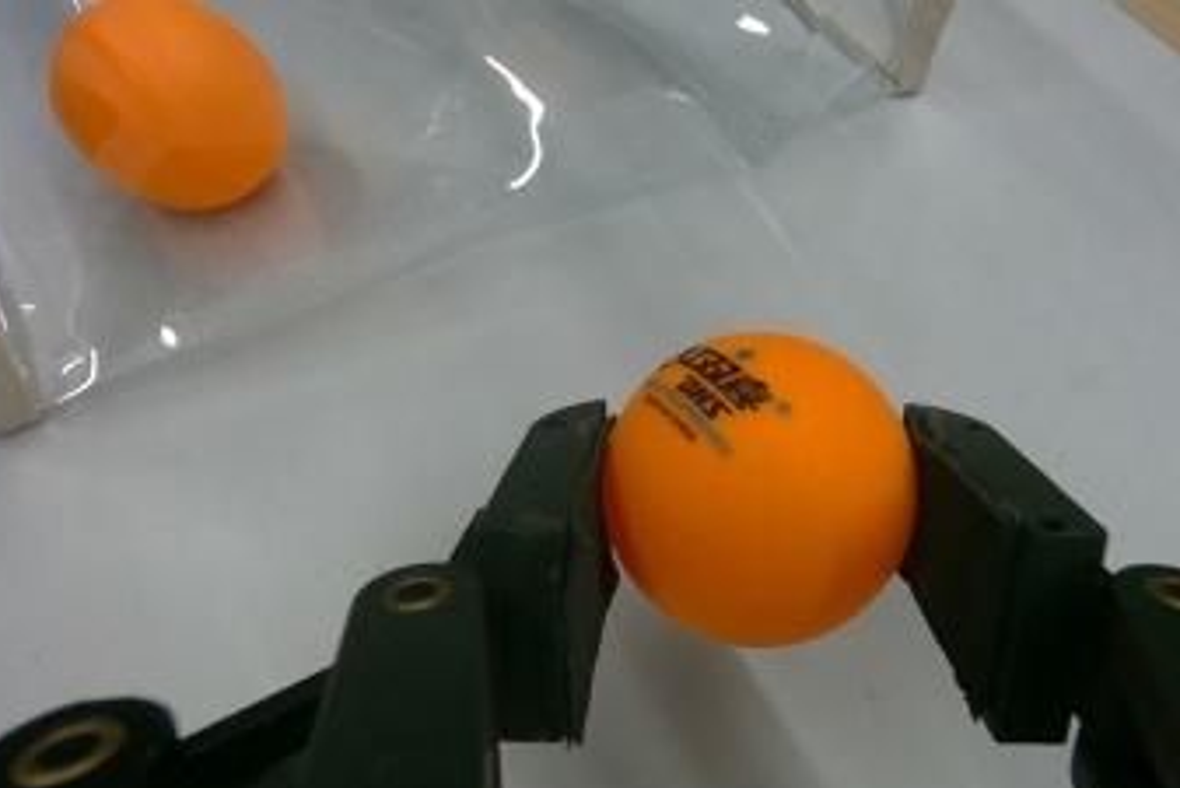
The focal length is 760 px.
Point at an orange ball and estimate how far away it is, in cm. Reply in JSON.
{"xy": [758, 481], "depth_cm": 6.9}
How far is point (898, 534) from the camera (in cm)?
7.8
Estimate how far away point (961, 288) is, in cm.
19.2
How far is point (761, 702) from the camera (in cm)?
13.6
